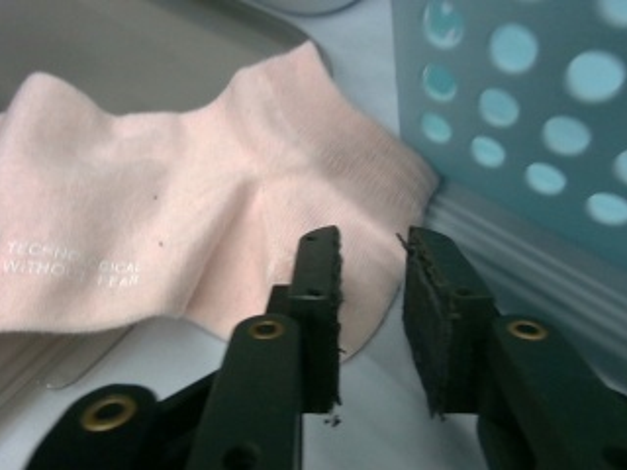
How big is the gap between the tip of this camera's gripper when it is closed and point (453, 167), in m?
0.038

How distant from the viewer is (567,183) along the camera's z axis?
9.3 centimetres

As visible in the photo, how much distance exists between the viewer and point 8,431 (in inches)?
4.42

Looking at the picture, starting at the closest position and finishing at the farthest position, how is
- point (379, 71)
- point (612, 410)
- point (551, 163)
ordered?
point (612, 410) < point (551, 163) < point (379, 71)

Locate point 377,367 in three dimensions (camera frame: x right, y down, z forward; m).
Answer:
(0.016, 0.033, 0.105)

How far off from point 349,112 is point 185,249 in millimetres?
56

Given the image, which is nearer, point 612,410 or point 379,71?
point 612,410

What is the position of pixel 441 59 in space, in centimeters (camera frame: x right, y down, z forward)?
(2.8, -3.8, 9.1)

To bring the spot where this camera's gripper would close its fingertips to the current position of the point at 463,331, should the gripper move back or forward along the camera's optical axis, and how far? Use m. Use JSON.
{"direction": "back", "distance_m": 0.041}

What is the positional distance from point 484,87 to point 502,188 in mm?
32

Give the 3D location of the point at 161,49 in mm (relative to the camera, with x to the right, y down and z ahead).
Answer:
(-63, -78, 181)

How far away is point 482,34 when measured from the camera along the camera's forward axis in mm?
79

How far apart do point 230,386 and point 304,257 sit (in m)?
0.032

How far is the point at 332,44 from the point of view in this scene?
0.167 m

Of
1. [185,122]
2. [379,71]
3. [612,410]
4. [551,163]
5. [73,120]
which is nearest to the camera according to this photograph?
[612,410]

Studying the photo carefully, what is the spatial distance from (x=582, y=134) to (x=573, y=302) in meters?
0.046

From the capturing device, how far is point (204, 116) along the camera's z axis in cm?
13.3

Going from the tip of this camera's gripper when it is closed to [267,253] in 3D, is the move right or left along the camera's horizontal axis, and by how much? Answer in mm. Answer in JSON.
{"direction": "left", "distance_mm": 25}

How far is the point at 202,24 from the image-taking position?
0.185 meters

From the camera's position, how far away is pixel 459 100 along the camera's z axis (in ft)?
0.318

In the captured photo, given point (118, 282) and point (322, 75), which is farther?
point (322, 75)

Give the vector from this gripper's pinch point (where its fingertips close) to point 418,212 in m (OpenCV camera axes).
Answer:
(0.014, -0.015, 0.003)

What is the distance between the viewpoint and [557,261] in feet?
0.359

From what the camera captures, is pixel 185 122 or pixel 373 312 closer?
pixel 373 312

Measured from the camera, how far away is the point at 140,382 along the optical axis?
11.3cm

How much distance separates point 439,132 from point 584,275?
0.053 meters

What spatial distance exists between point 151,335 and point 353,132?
0.078 m
